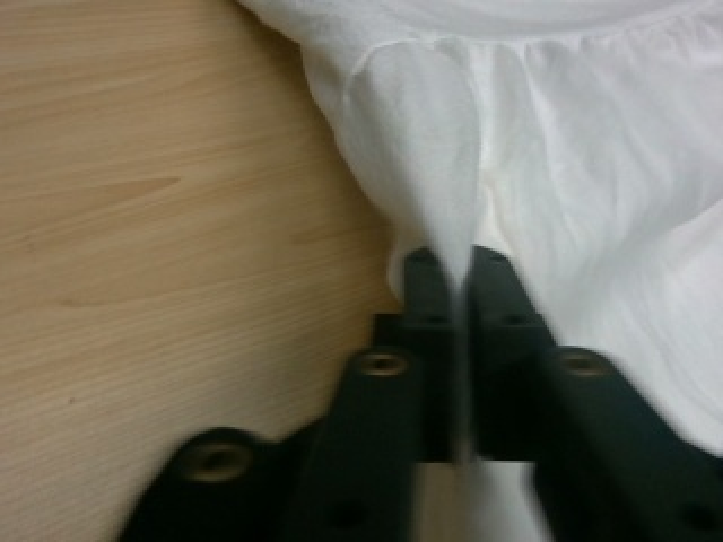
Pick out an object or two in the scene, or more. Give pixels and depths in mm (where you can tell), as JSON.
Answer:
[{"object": "white garment", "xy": [425, 145]}, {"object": "table", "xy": [98, 226], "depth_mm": 220}]

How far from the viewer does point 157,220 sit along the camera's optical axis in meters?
0.225

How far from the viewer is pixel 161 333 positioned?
0.194 meters

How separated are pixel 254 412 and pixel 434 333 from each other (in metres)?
0.118

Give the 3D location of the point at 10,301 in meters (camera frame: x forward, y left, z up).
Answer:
(0.195, 0.131, -0.011)

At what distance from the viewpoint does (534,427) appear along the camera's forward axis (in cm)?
7.3

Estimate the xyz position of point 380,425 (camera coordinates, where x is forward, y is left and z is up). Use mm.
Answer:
(62, -3, -19)

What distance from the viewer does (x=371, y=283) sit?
8.60 inches

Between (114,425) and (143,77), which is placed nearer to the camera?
(114,425)

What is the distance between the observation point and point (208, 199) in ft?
0.772

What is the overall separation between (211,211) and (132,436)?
0.338ft

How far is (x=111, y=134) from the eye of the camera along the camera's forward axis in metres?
0.253

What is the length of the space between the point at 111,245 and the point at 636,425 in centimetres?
21.1

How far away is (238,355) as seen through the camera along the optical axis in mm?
192

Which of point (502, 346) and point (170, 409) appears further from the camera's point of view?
point (170, 409)

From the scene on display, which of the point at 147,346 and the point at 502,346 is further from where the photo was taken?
the point at 147,346

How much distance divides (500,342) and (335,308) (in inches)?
5.28

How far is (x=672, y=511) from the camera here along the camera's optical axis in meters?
0.045
